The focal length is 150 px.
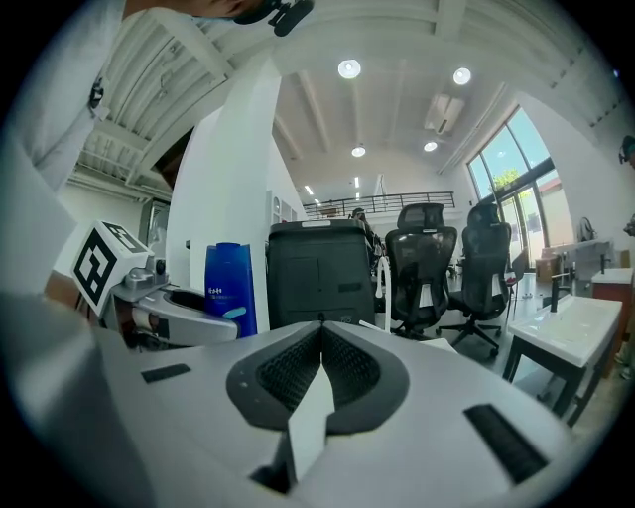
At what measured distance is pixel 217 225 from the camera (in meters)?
0.46

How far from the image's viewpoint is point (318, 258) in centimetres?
70.4

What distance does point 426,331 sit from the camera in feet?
4.20

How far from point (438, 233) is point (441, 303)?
495 millimetres

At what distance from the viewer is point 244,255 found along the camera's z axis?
0.15 meters

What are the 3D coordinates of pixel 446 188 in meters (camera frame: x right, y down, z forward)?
(5.192, -2.555, 4.856)

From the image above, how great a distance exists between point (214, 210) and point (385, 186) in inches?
265.30

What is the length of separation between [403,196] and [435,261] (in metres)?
5.94

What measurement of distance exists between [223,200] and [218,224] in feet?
0.28

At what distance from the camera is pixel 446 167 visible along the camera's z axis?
4633 millimetres

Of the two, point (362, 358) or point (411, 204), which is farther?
point (411, 204)

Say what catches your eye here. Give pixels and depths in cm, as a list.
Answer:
- bottle [229,288]: 14.1 cm

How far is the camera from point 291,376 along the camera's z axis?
6.8 centimetres

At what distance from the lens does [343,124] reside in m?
4.25

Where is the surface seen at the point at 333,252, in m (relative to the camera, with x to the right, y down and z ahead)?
(0.060, 0.013, 0.711)

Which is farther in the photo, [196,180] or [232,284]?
[196,180]

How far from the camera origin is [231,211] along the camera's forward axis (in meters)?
0.48

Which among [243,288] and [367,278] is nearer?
[243,288]
